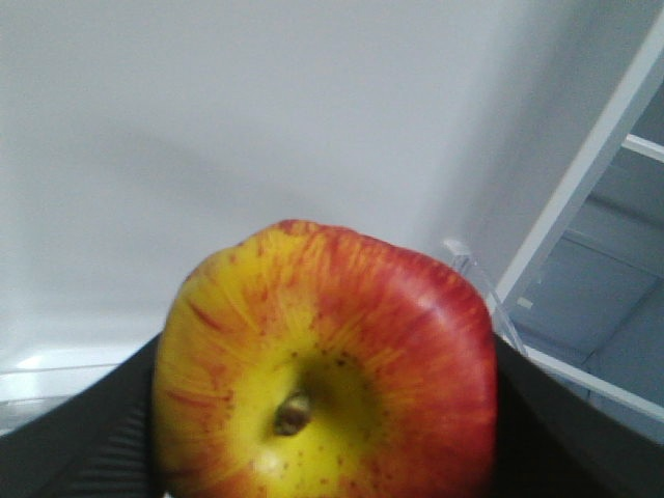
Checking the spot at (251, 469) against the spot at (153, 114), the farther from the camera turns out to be the spot at (153, 114).
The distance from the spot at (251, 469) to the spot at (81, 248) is 188 millimetres.
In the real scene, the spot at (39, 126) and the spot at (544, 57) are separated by 204 millimetres, point to point.
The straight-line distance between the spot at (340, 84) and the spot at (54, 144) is 118 millimetres.
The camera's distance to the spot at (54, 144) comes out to 209 millimetres.
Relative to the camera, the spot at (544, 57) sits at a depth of 212 millimetres.
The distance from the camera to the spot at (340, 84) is 207 millimetres.
